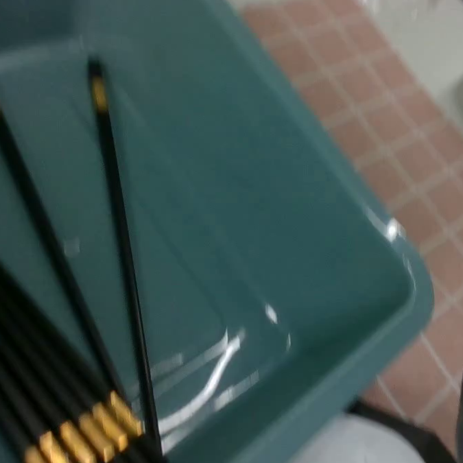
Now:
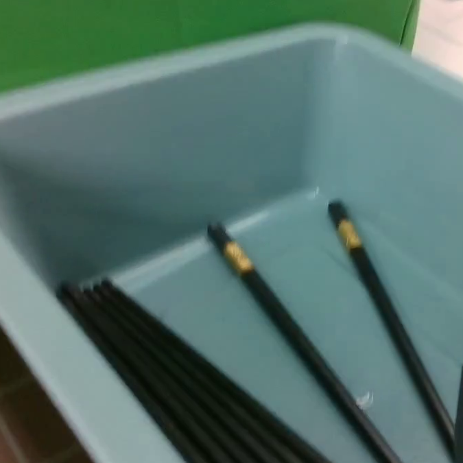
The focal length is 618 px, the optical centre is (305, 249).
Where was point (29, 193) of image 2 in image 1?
out of view
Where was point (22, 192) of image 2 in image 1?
out of view
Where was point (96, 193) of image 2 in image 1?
out of view
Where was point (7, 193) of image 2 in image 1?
out of view
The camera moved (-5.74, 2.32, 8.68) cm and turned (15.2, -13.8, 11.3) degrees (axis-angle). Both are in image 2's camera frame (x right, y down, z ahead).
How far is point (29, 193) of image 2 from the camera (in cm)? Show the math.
Match in image 1: out of view, so can't triangulate
Estimated depth ≈ 24.6 cm
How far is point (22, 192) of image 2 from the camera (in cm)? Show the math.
Match in image 1: out of view, so can't triangulate
Estimated depth ≈ 24.3 cm
